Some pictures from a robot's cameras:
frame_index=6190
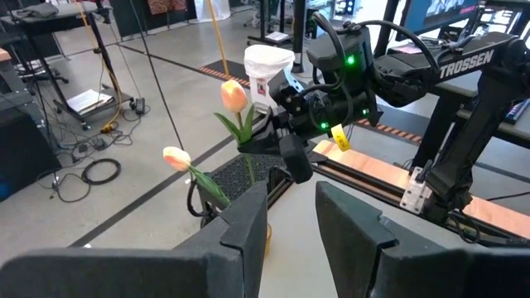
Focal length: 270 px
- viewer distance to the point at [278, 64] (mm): 2286
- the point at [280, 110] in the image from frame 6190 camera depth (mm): 407
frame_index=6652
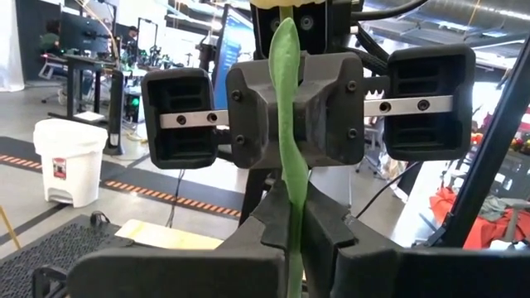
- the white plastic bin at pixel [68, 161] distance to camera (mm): 1935
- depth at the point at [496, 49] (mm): 3665
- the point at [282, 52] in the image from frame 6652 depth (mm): 91
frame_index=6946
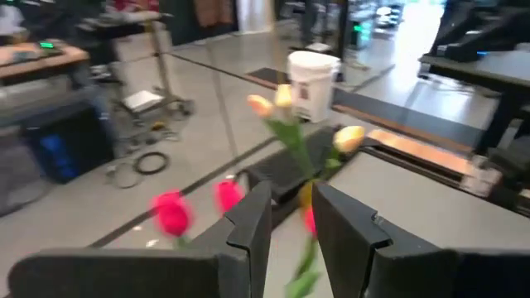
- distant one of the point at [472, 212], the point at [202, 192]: point at [202, 192]
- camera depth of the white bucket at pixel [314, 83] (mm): 2415
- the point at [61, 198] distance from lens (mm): 1925
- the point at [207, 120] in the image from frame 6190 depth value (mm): 2677
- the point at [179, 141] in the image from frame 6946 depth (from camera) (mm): 2519
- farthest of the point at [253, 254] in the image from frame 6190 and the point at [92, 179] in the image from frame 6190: point at [92, 179] in the image from frame 6190
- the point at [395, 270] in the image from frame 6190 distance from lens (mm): 54
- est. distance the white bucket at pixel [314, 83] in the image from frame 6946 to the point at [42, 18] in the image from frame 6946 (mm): 2306
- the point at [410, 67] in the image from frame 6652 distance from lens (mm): 154
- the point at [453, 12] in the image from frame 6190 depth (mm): 1163
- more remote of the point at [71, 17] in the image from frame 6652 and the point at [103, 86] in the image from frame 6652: point at [103, 86] in the image from frame 6652
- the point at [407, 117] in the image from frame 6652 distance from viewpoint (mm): 160
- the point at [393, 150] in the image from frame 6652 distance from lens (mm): 157
